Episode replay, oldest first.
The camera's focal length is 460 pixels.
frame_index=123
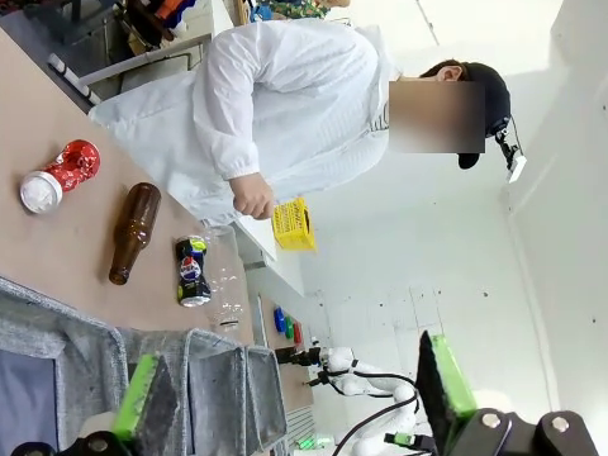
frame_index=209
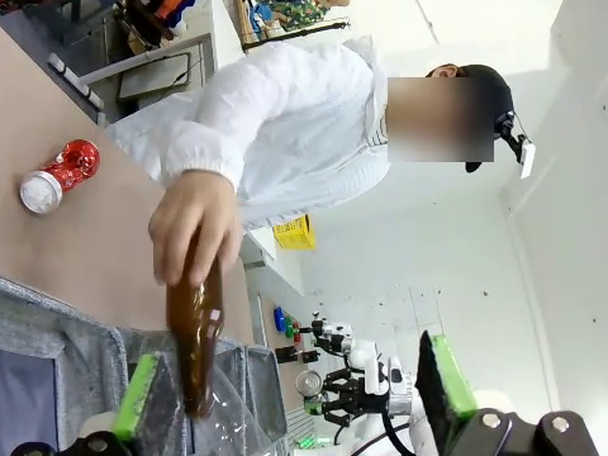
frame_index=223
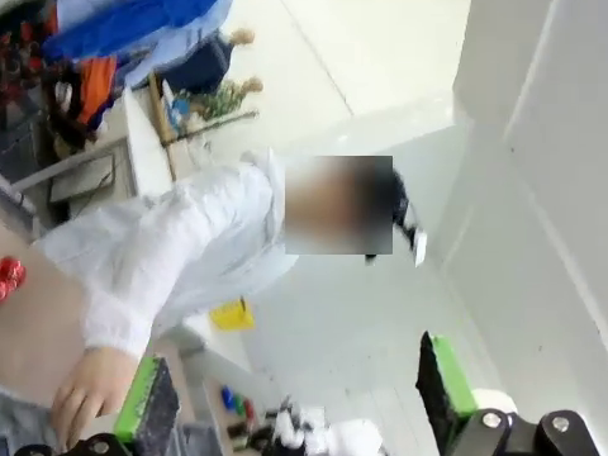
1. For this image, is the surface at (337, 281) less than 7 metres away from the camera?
yep
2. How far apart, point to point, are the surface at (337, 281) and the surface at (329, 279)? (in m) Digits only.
0.09
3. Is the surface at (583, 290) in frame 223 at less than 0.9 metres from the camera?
nope
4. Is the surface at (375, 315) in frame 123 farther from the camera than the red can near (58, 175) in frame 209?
yep
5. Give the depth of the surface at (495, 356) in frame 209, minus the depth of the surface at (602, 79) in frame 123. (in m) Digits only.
1.58
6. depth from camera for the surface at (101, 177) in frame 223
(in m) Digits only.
2.55
